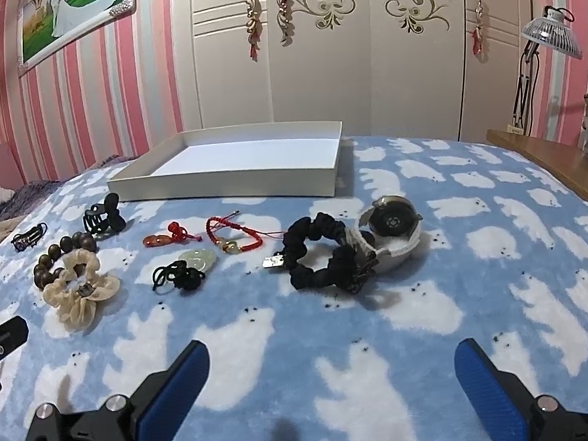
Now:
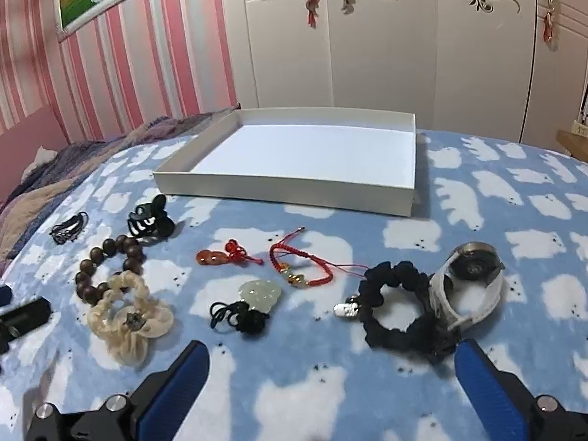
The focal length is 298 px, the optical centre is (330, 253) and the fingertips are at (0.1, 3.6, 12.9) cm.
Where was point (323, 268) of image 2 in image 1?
[254, 237]
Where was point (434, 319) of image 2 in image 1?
[352, 253]
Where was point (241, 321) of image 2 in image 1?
[178, 276]
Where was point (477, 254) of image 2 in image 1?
[392, 205]
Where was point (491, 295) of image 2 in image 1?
[411, 240]
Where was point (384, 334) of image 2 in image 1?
[307, 273]
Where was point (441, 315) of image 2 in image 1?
[357, 249]
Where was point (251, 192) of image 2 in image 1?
[193, 190]
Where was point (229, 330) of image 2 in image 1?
[169, 290]
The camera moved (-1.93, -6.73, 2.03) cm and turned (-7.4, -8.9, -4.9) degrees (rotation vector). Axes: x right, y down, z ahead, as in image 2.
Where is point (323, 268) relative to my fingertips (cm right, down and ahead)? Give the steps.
Match in image 1: (254, 237)
Lens distortion: small
With the camera's turn undone = (254, 237) rotated by (7.4, 8.9, 4.9) degrees = (304, 194)
Shift in y = 194 - 268 = -74 px
Pixels from centre = 194 - 253 = -59 px
Depth = (focal length × move down - pixels from centre × move ahead) / shift = (298 × (-6.73) - (-59) × 2.03) / (-74) = (-2005.54 - (-119.77)) / (-74) = -1885.77 / (-74) = 25.5 cm
Right of the camera = (x - centre x) × depth / focal length = (323 - 330) × 25.5 / 298 = -0.6 cm
Down from the camera = (y - centre y) × depth / focal length = (268 - 253) × 25.5 / 298 = 1.3 cm
From the fingertips = (right, down, depth) - fingertips = (-0.6, 1.3, 25.5) - (0.1, 3.6, 12.9) = (-0.7, -2.3, 12.6) cm
Between the fingers? no
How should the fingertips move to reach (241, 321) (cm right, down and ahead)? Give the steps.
Match in image 1: (178, 276)
Lens distortion: large, but it has little effect on this depth
With the camera's turn undone = (178, 276) rotated by (7.4, 8.9, 4.9) degrees = (233, 227)
Shift in y = 227 - 321 = -94 px
Pixels from centre = 227 - 253 = -26 px
Depth = (focal length × move down - pixels from centre × move ahead) / shift = (298 × (-6.73) - (-26) × 2.03) / (-94) = (-2005.54 - (-52.78)) / (-94) = -1952.76 / (-94) = 20.8 cm
Right of the camera ≈ -6.6 cm
Down from the camera ≈ 5.0 cm
From the fingertips = (right, down, depth) - fingertips = (-6.6, 5.0, 20.8) - (0.1, 3.6, 12.9) = (-6.7, 1.4, 7.9) cm
Between the fingers? no
